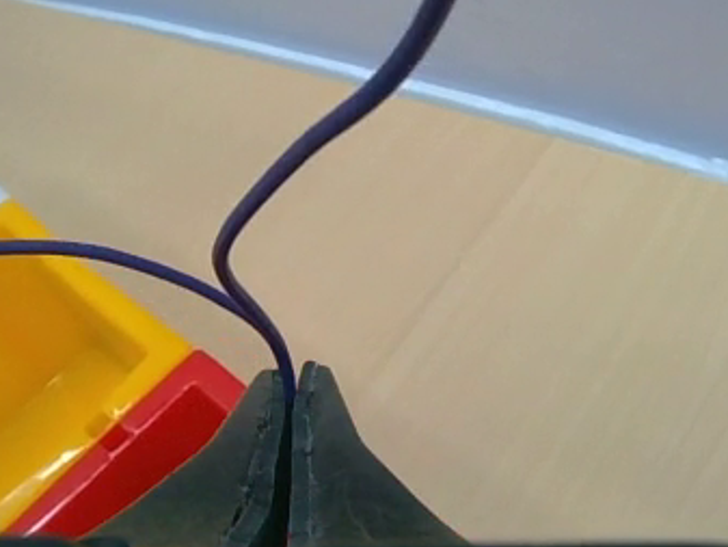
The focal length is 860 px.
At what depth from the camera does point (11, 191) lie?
0.46 m

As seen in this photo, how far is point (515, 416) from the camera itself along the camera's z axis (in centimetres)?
29.7

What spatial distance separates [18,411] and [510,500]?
204 mm

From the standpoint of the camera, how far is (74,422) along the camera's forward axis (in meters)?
0.34

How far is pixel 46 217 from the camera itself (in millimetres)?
437

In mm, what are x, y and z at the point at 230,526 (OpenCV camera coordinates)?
(-13, 24, 81)

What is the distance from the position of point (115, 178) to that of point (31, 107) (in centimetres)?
11.3

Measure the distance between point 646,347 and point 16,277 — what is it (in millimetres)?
234

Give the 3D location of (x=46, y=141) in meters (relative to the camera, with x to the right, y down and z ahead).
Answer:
(-0.183, -0.076, 0.482)

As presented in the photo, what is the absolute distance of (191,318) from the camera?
14.30 inches

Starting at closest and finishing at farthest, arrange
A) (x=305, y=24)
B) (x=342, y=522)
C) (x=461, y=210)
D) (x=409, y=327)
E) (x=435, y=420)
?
1. (x=342, y=522)
2. (x=435, y=420)
3. (x=409, y=327)
4. (x=461, y=210)
5. (x=305, y=24)

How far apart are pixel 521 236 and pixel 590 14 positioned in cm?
9.0

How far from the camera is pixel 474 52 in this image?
39.2cm

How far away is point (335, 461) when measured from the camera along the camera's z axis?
0.10 metres

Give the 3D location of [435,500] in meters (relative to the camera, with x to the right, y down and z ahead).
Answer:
(0.023, 0.075, 0.284)

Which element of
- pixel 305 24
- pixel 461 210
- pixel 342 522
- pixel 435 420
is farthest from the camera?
pixel 305 24

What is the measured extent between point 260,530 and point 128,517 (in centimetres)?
1.4

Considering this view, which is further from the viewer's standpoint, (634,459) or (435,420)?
(435,420)

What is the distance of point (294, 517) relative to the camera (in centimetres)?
8.4

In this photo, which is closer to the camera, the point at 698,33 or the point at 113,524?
the point at 113,524

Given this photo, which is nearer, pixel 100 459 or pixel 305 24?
pixel 100 459

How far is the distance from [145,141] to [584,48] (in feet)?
0.77

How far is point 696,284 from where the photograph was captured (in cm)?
31.3
